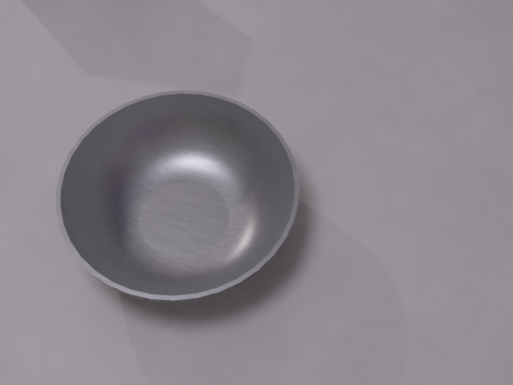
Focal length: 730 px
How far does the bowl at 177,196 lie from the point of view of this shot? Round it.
53 centimeters.
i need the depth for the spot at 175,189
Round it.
53 centimeters.
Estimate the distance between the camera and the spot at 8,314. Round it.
49 centimeters.
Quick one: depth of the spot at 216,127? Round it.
54 centimeters.
